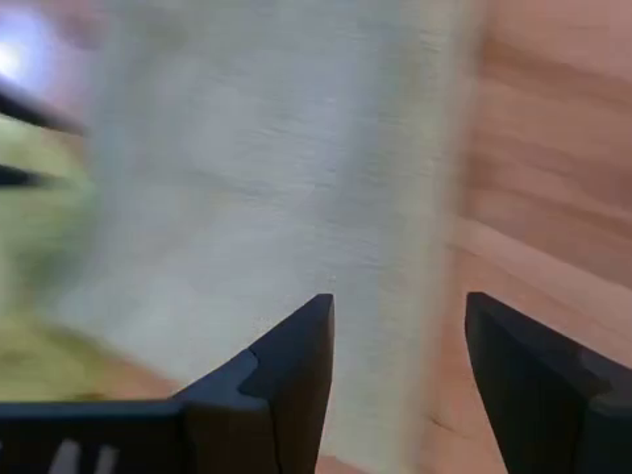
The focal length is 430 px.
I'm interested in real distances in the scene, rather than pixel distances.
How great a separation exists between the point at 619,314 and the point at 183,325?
19.1 cm

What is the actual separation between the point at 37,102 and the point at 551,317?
0.327m

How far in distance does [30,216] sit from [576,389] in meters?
0.296

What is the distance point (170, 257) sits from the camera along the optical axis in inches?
9.08

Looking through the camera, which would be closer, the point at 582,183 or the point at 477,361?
the point at 477,361

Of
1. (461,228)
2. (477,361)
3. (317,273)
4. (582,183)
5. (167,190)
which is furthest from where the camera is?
(167,190)

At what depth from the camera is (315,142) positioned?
178 mm

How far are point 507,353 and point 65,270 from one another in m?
0.262

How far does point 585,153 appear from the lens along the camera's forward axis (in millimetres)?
121

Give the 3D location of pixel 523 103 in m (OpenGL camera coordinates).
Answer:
(0.066, 0.043, -0.130)

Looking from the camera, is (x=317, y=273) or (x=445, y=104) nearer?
(x=445, y=104)

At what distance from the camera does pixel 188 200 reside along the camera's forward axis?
222 millimetres

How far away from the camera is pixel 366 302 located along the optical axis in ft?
0.549

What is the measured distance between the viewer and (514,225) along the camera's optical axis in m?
0.134

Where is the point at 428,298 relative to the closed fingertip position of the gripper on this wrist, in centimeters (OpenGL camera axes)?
(1.8, -0.3, -4.5)

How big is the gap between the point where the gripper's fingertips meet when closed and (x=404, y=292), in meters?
0.052

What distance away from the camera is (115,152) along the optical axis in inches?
9.94

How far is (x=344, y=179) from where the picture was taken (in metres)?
0.171

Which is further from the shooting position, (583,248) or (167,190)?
(167,190)

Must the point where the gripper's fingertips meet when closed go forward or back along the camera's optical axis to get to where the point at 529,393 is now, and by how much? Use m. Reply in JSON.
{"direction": "back", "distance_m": 0.037}

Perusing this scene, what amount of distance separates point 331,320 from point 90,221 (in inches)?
8.52

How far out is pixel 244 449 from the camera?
49 millimetres

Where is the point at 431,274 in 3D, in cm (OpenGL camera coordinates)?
(4.2, -1.4, -15.1)

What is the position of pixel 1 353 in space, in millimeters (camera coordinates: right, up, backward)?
(-184, -69, -273)

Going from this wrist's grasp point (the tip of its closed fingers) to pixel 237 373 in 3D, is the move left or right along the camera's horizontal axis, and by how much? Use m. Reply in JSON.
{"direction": "left", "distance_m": 0.035}

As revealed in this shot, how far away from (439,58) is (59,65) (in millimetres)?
247

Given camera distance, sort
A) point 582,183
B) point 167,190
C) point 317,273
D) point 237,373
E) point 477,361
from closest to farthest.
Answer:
point 237,373
point 477,361
point 582,183
point 317,273
point 167,190
